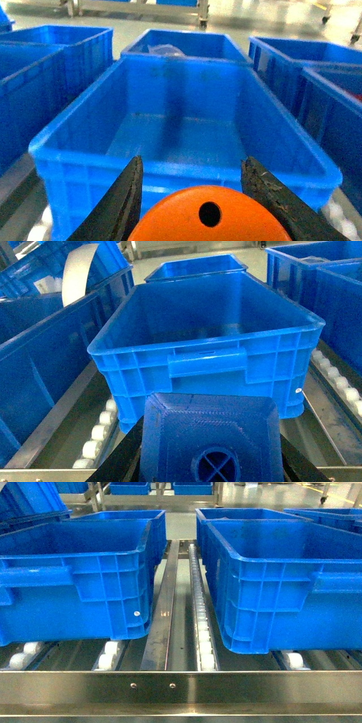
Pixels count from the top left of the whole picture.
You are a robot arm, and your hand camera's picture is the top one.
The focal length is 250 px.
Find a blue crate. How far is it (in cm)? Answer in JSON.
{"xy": [181, 128], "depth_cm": 64.4}
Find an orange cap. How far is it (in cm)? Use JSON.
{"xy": [209, 216], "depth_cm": 6.4}
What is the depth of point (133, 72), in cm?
64.8
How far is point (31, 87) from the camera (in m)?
0.523
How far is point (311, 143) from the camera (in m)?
0.303
